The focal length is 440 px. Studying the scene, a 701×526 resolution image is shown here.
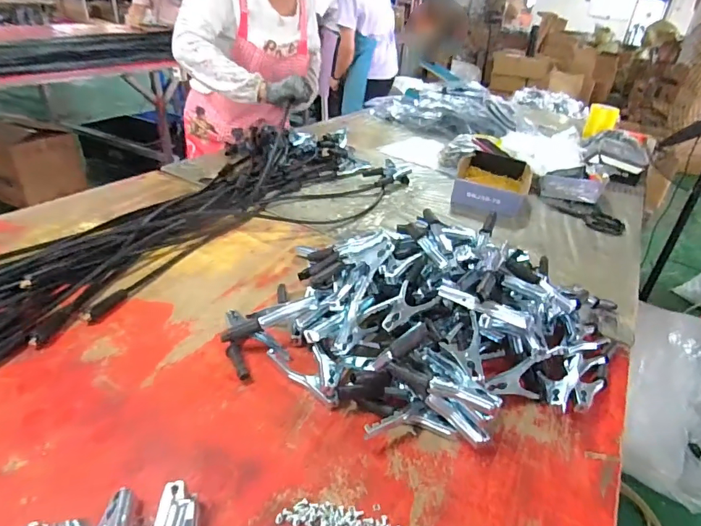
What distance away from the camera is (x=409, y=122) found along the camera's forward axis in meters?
2.02

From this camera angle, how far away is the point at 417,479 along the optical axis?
520 millimetres

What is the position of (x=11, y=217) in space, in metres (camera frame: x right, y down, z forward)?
(-0.705, -0.093, 1.039)

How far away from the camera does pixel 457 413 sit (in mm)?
554

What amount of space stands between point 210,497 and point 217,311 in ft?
1.09

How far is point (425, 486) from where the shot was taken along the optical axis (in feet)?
1.68

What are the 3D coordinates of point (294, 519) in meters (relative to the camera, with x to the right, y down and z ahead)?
(-0.058, 0.279, 0.475)

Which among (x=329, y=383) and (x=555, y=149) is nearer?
(x=329, y=383)

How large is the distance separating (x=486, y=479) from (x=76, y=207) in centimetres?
105.8

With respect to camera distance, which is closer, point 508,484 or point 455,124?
point 508,484

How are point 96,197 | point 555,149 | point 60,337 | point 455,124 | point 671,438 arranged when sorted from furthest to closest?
point 455,124 → point 555,149 → point 671,438 → point 96,197 → point 60,337

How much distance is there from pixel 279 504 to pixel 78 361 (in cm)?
37.9

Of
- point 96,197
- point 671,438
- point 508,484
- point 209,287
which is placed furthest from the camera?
point 671,438

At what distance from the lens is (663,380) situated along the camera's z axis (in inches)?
51.26

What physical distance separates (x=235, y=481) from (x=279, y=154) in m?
0.97

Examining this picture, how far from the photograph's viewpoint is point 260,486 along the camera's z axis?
0.51 metres

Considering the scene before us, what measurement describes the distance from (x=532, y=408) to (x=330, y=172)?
3.148 feet

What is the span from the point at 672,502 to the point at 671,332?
1.836ft

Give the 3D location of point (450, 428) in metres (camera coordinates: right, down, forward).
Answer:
(0.134, 0.219, 0.560)

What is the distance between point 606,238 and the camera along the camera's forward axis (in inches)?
44.78

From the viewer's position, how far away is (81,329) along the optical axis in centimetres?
73.2

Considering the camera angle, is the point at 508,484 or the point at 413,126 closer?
the point at 508,484

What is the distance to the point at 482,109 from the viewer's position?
74.64 inches
